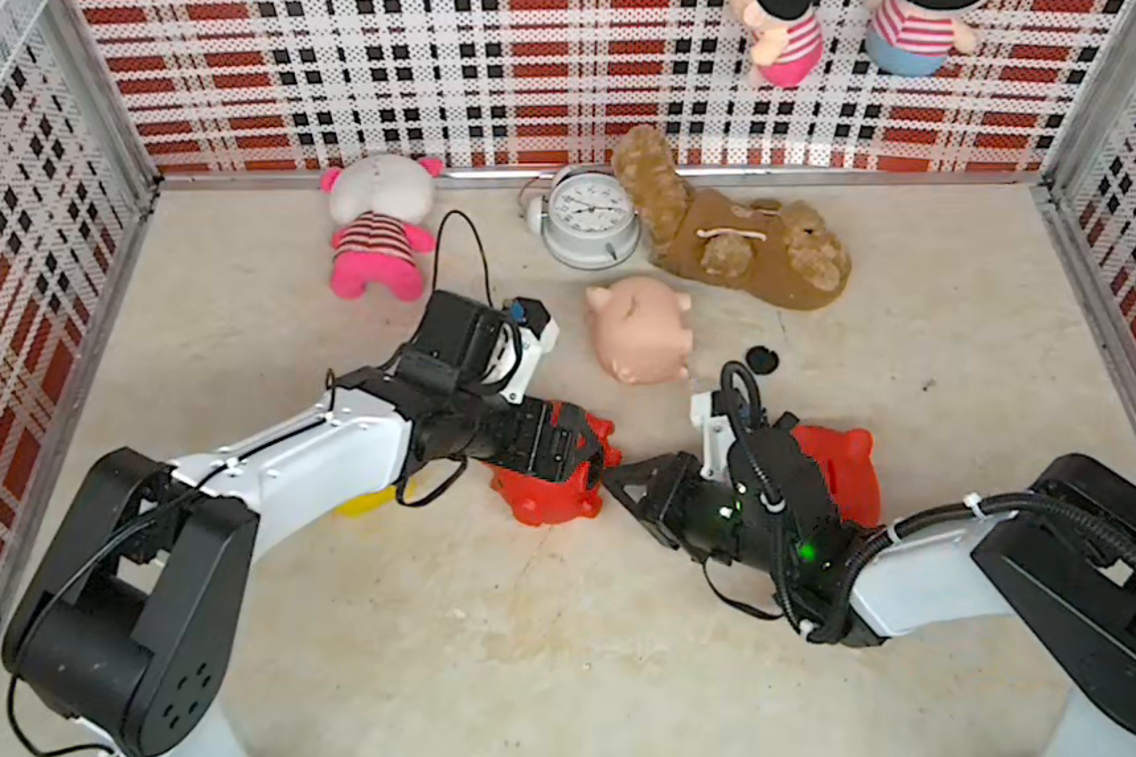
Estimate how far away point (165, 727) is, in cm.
46.6
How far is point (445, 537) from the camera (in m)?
0.93
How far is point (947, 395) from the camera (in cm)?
103.5
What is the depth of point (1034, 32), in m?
1.12
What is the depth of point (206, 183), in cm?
128.8
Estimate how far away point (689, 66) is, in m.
1.18
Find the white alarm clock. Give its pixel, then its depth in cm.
(583, 219), 114.2 cm
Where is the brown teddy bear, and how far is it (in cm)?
(771, 252), 104.1 cm
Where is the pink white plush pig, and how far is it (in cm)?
(378, 241), 108.0 cm
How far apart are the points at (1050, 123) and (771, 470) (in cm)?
75.6
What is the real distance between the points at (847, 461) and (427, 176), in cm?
58.3
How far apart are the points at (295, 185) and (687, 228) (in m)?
0.54
